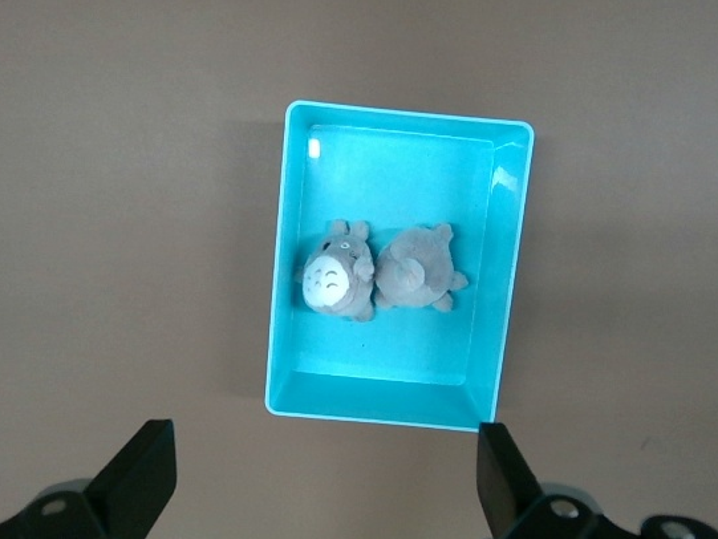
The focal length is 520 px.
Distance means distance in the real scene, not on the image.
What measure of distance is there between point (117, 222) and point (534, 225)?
495 mm

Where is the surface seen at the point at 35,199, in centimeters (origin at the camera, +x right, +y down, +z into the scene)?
(-38.3, -8.2, 60.1)

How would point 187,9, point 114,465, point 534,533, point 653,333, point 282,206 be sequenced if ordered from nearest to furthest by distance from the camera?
point 534,533
point 114,465
point 282,206
point 187,9
point 653,333

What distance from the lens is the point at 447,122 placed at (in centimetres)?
51.8

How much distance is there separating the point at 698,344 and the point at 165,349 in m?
0.661

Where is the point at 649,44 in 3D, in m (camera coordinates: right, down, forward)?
(0.332, -0.257, 0.577)

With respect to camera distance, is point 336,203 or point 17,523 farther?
point 336,203

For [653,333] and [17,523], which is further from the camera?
[653,333]

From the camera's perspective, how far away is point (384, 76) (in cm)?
58.1

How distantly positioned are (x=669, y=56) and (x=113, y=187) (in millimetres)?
662

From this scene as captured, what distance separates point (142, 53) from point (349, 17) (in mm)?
238

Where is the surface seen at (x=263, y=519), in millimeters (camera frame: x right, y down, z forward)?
(-124, 325, 673)

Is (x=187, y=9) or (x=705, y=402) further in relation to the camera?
(x=705, y=402)

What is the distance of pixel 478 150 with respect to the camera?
59.7 centimetres

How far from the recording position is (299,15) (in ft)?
1.867

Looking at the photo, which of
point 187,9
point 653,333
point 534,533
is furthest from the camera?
point 653,333

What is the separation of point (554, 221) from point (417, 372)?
0.247 metres

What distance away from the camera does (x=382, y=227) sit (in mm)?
611

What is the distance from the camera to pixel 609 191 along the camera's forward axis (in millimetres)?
604

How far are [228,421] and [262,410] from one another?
45 millimetres

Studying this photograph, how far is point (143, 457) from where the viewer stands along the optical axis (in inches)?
5.19

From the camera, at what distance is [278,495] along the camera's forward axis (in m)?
0.667

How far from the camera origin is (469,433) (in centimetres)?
65.6
